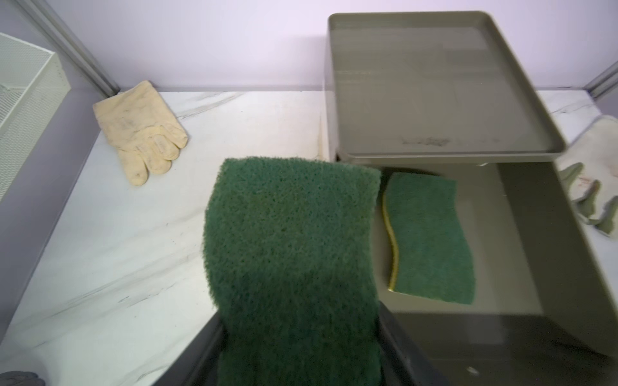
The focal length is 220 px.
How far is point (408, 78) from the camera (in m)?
0.23
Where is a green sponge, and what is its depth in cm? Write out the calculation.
Position in the image: (432, 272)
Edges: (391, 241), (464, 235)
Apparent span = sqrt((464 - 391)^2 + (241 - 235)^2) = 73 px
Physical span ≈ 6.7 cm
Distance = focal length * physical span / apparent span = 220 * 6.7 / 73 = 20.2 cm
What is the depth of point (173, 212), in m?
0.40
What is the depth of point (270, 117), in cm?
48.7
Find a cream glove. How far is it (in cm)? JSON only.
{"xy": [142, 129], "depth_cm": 46.4}
